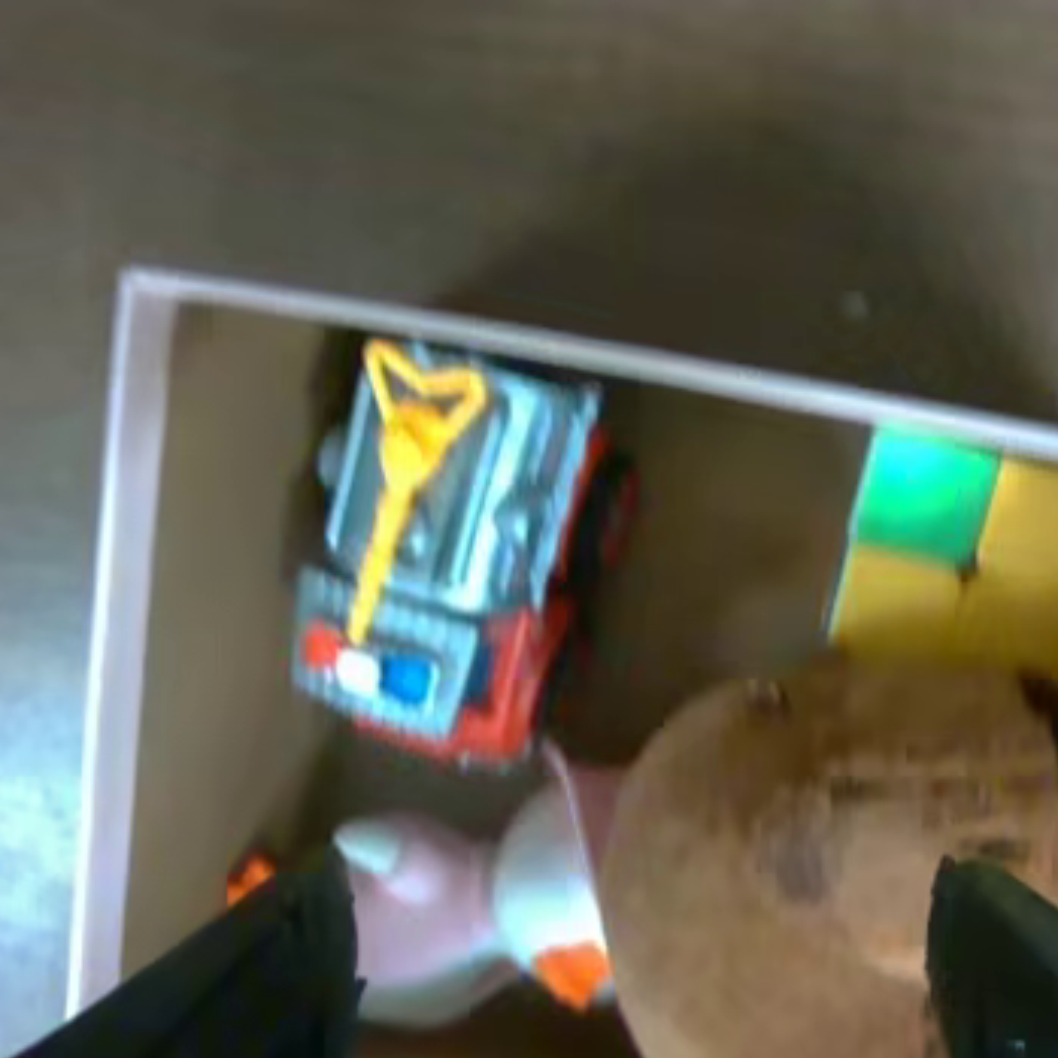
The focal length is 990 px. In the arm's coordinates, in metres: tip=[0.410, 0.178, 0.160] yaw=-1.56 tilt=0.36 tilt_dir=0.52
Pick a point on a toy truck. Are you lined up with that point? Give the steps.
Toy truck: at (477, 480)
Going straight down, the gripper lands at: (772, 606)
Error right in the picture ~ -0.055 m
Error up in the picture ~ 0.035 m
Picture right, in the arm's axes = (cos(yaw), sin(yaw)) = (cos(-1.56), sin(-1.56)) = (0.011, -1.000)
Picture up, in the arm's axes = (-sin(yaw), cos(yaw)) = (1.000, 0.011)
Move = error right * picture right + error up * picture up = -0.055 * (0.011, -1.000) + 0.035 * (1.000, 0.011) = (0.034, 0.055) m
Goal = tip + move = (0.410, 0.178) + (0.034, 0.055) = (0.444, 0.233) m
Length of the move = sqrt(0.034**2 + 0.055**2) = 0.065 m
Lined up (within 0.02 m)? 0.065 >= 0.02, so no
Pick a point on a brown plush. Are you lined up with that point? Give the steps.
Brown plush: at (835, 774)
Going straight down, the gripper lands at: (772, 606)
Error right in the picture ~ 0.017 m
Error up in the picture ~ -0.011 m
Picture right, in the arm's axes = (cos(yaw), sin(yaw)) = (cos(-1.56), sin(-1.56)) = (0.011, -1.000)
Picture up, in the arm's axes = (-sin(yaw), cos(yaw)) = (1.000, 0.011)
Move = error right * picture right + error up * picture up = 0.017 * (0.011, -1.000) + (-0.011) * (1.000, 0.011) = (-0.011, -0.017) m
Goal = tip + move = (0.410, 0.178) + (-0.011, -0.017) = (0.399, 0.161) m
Length of the move = sqrt((-0.011)**2 + (-0.017)**2) = 0.02025 m
Lined up (within 0.02 m)? 0.02025 >= 0.02, so no
